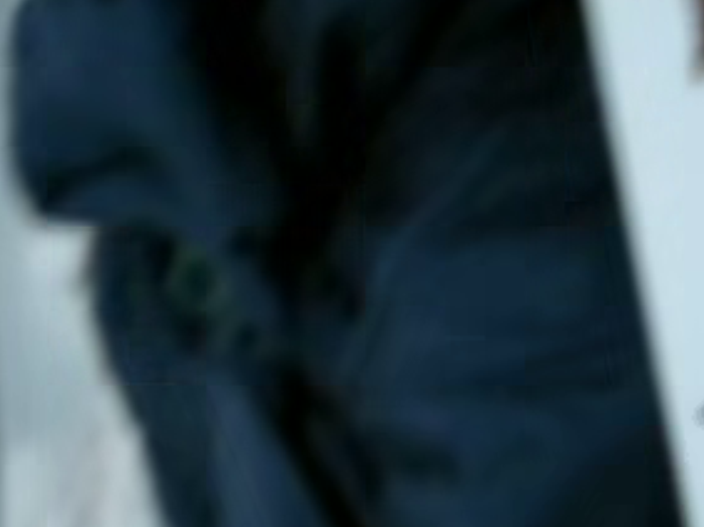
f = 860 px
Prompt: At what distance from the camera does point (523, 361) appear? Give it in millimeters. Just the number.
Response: 398

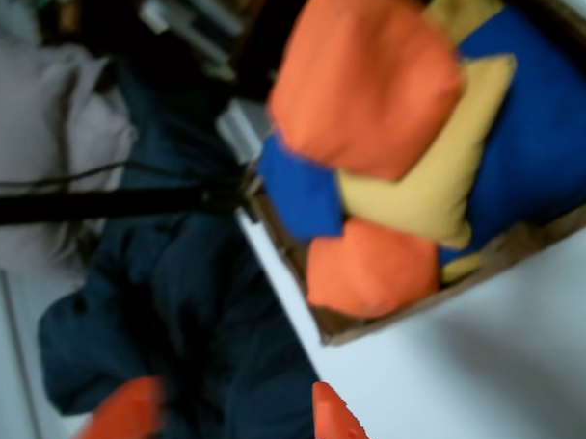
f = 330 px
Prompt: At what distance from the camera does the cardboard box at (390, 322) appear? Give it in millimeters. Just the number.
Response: 196

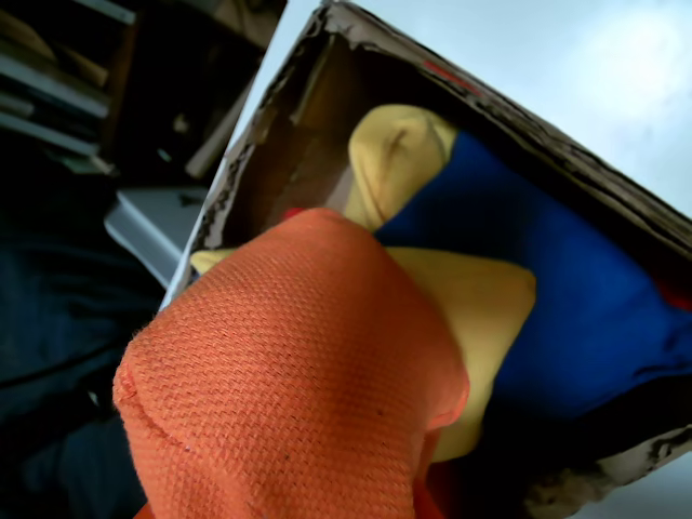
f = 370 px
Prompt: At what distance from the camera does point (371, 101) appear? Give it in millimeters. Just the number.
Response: 135

